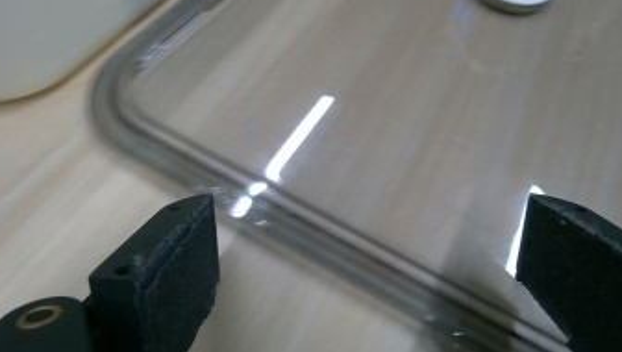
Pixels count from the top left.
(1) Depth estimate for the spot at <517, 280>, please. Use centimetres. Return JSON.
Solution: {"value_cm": 10.0}
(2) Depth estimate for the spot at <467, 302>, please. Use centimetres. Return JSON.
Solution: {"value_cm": 10.1}
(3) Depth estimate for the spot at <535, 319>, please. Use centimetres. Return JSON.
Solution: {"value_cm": 9.9}
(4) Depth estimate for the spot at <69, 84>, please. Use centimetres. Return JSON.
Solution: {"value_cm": 13.4}
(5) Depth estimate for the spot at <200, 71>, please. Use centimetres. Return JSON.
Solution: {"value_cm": 13.9}
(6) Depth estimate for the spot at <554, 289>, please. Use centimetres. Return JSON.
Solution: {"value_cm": 7.7}
